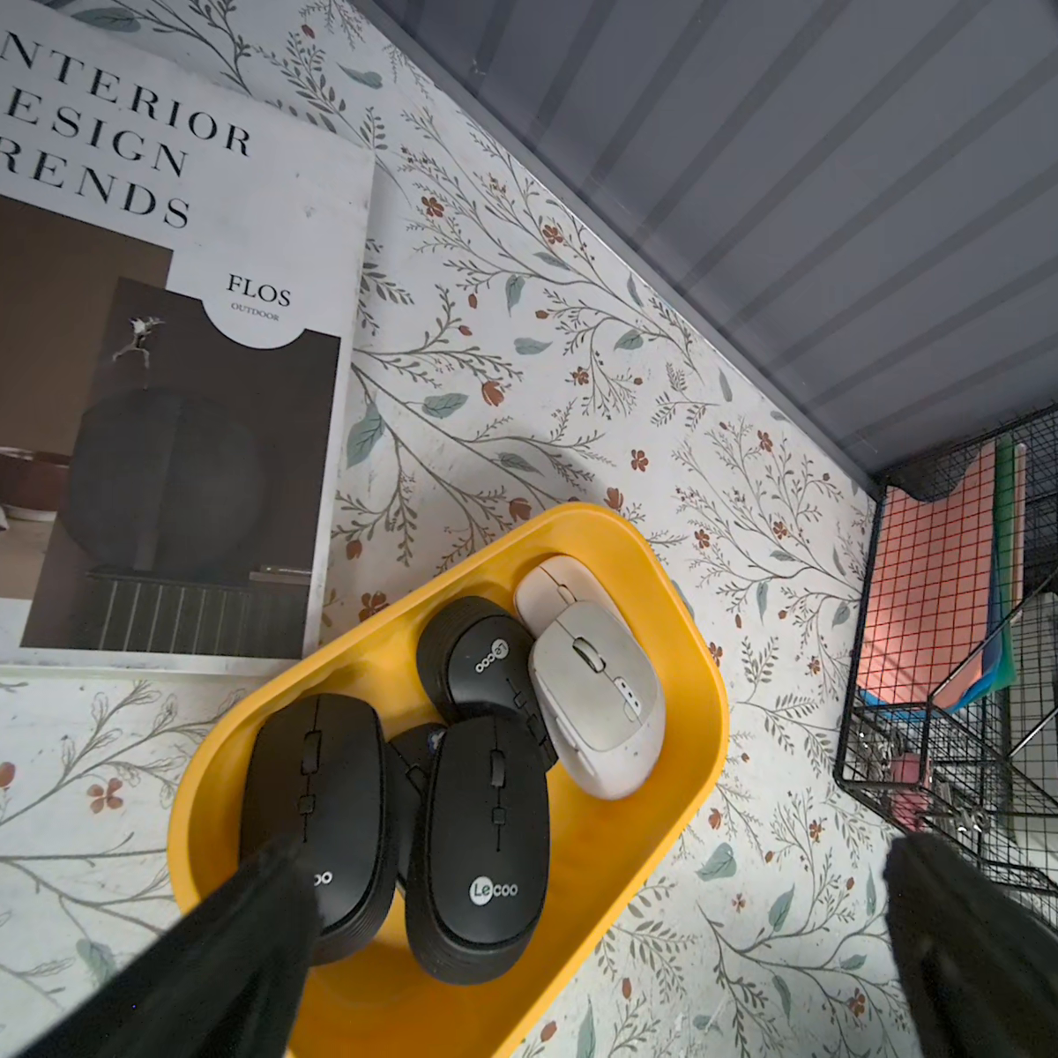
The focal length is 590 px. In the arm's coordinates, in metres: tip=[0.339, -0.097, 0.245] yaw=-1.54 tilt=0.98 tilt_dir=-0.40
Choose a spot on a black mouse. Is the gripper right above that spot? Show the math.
Black mouse: at (475, 887)
Going straight down, the gripper lands at: (353, 816)
Gap right in the image ≈ 0.046 m
Gap up in the image ≈ -0.024 m
Image right, in the arm's axes = (cos(yaw), sin(yaw)) = (cos(-1.54), sin(-1.54)) = (0.031, -1.000)
Image up, in the arm's axes = (-sin(yaw), cos(yaw)) = (1.000, 0.031)
Move = gap right × image right + gap up × image up = 0.046 × (0.031, -1.000) + (-0.024) × (1.000, 0.031) = (-0.023, -0.047) m
Target = tip + move = (0.339, -0.097) + (-0.023, -0.047) = (0.316, -0.144) m
Length of the move = √((-0.023)² + (-0.047)²) = 0.052 m
Lined up (within 0.02 m)? 0.052 ≥ 0.02, so no
